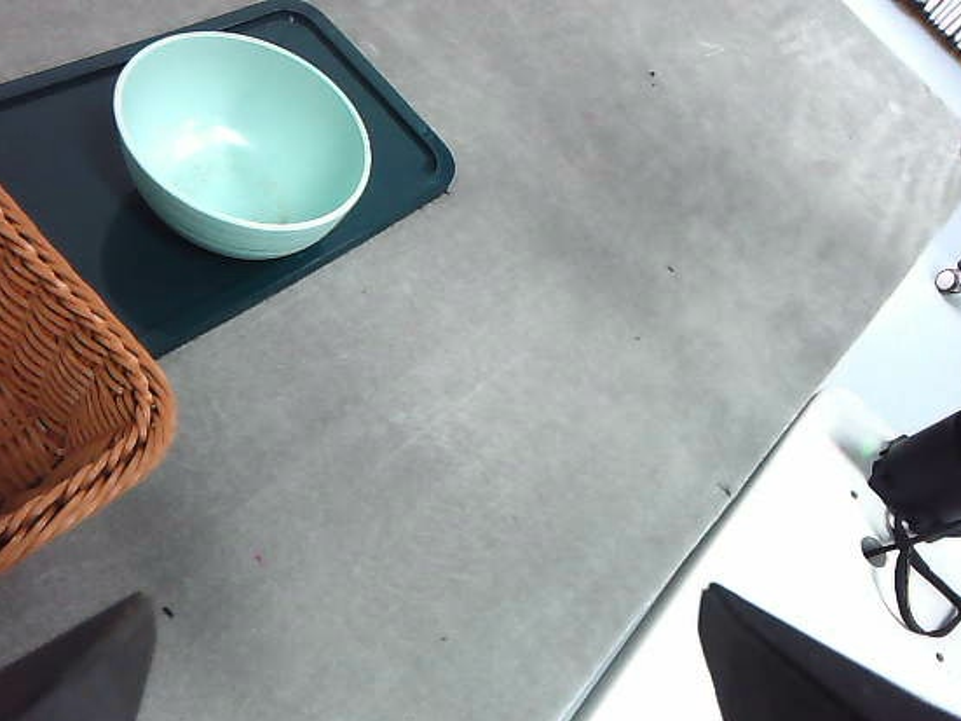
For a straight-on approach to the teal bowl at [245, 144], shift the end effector 0.102 meters to the left and 0.060 meters up.
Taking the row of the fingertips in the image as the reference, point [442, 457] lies above it.
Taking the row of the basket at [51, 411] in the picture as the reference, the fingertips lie below it.
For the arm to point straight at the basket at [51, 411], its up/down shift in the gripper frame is 0.040 meters down.
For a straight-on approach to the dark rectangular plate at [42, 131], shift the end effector 0.197 meters to the left and 0.067 meters up.
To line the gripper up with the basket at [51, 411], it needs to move 0.156 meters to the left.
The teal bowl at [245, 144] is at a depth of 0.434 meters.
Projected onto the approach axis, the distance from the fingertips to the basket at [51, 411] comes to 0.202 meters.
